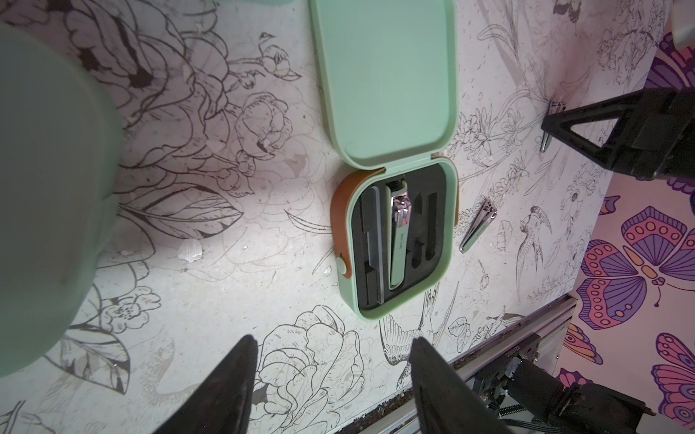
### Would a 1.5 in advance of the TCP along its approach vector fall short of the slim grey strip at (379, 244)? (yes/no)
Yes.

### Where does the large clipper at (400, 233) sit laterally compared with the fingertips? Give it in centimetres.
Something like 4.8 cm to the right.

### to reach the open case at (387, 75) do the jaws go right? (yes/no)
Yes.

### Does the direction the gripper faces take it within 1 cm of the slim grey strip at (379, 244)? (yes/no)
No.

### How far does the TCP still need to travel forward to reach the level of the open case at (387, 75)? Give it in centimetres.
Around 11.5 cm to go.

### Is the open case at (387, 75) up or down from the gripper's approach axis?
Move up.

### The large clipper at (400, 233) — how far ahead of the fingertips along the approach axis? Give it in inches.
About 3.6 in along the axis.

